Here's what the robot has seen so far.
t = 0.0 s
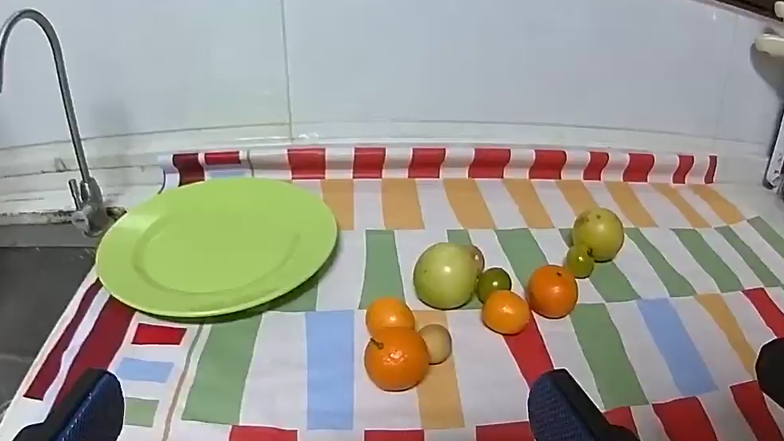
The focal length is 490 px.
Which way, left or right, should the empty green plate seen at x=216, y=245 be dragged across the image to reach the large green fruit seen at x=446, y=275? Right
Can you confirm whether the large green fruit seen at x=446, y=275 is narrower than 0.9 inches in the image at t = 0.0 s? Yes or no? No
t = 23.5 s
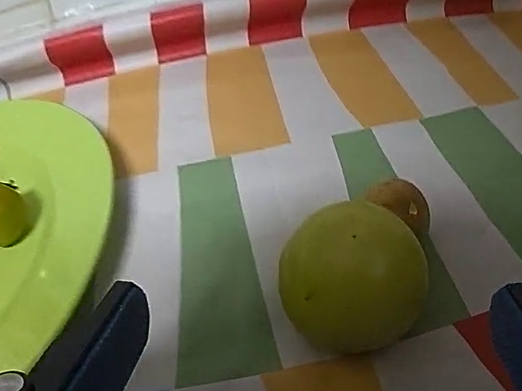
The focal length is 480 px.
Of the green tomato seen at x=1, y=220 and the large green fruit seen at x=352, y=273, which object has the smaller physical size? The green tomato
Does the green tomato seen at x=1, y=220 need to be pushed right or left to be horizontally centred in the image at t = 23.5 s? Right
